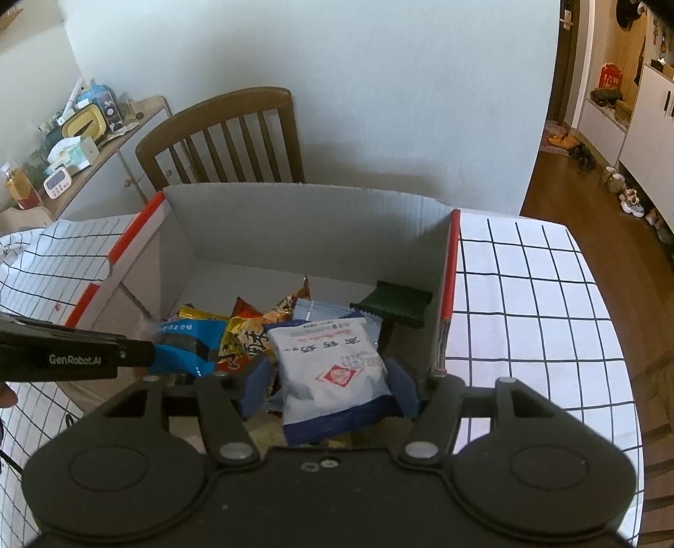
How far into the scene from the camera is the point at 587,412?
0.637ft

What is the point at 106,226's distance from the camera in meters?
0.455

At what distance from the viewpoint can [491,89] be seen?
2.390 ft

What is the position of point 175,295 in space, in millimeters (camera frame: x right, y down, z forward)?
(-176, 9, 323)

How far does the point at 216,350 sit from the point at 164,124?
0.739 meters

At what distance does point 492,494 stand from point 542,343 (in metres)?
0.265

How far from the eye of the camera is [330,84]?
0.811 m

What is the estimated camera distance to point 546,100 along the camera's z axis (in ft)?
2.289

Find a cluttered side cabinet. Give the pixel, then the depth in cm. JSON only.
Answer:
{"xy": [84, 139], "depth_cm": 58.8}

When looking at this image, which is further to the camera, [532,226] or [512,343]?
[532,226]

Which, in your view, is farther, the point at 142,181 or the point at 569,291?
the point at 142,181

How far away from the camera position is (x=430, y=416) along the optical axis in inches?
2.74

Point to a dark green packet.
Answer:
(392, 302)

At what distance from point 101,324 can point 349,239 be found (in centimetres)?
23.7

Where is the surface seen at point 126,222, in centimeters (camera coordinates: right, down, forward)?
(-35.0, -11.0, 44.5)

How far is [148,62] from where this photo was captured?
2.373 feet

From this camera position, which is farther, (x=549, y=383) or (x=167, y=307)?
(x=167, y=307)

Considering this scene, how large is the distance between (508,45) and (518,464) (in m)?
1.031

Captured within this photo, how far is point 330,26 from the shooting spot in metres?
0.652
